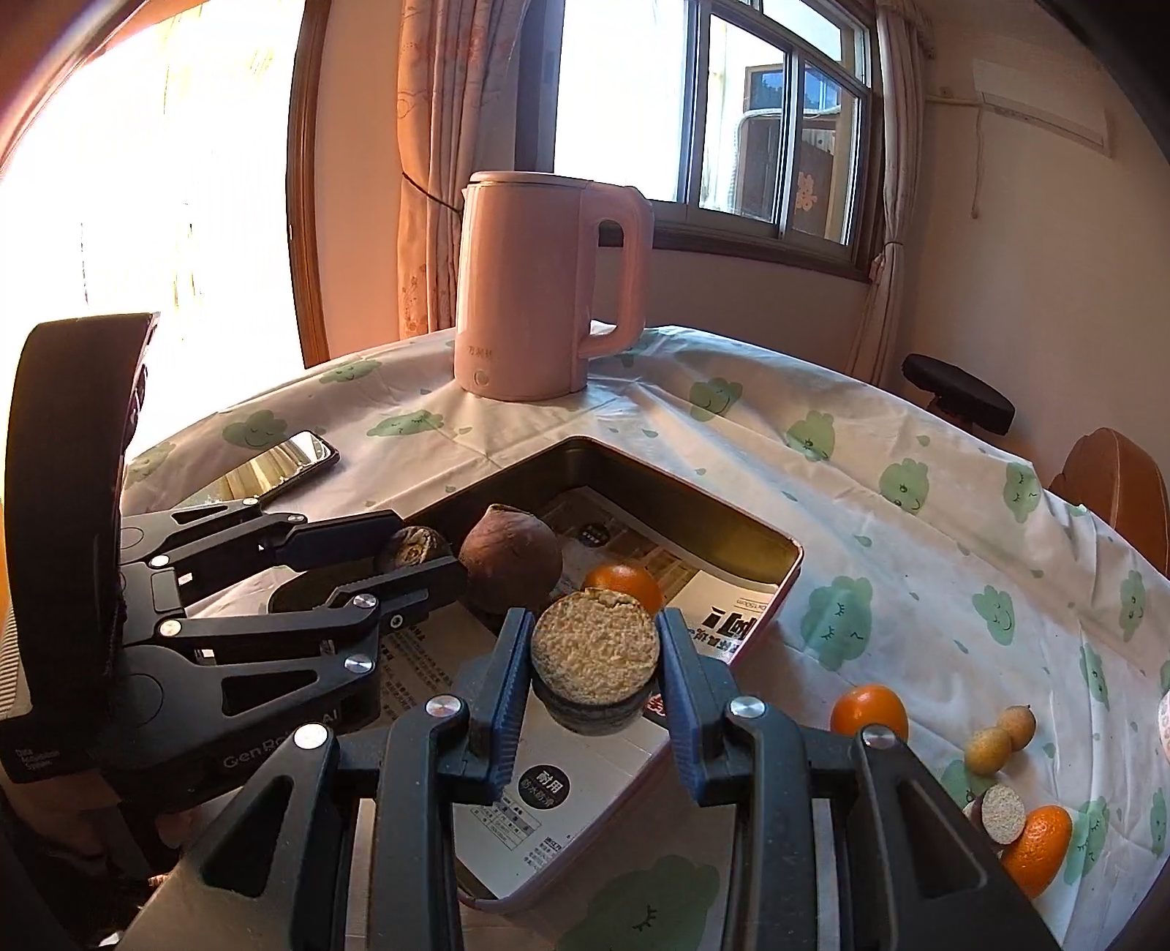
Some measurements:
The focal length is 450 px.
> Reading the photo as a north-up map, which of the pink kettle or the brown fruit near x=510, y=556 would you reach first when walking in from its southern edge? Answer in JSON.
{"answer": "the brown fruit"}
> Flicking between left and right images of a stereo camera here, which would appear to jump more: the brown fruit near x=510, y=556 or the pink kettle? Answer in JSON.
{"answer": "the brown fruit"}
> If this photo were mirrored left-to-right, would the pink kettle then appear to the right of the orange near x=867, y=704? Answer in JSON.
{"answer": "yes"}
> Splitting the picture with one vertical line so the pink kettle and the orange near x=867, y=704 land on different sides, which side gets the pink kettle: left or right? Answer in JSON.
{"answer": "left"}
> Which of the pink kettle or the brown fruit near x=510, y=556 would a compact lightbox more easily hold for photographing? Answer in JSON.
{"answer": "the brown fruit"}
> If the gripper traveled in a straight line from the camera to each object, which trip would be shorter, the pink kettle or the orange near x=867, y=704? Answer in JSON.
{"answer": "the orange"}
